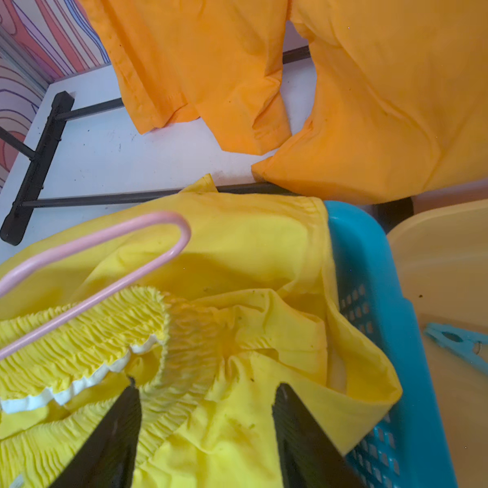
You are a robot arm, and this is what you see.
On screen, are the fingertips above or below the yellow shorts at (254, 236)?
Below
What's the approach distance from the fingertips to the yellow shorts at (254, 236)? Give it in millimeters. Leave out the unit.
100
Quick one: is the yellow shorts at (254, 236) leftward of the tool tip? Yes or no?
No
